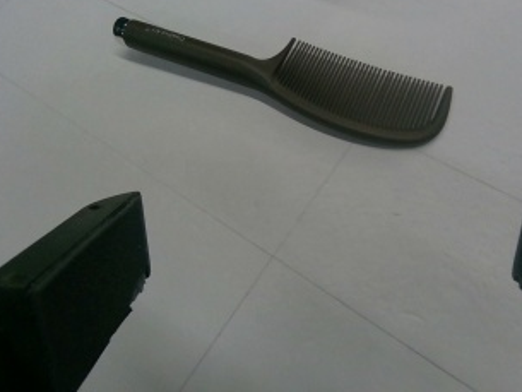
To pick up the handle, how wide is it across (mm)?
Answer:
17 mm
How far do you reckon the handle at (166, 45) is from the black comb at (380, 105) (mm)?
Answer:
140 mm
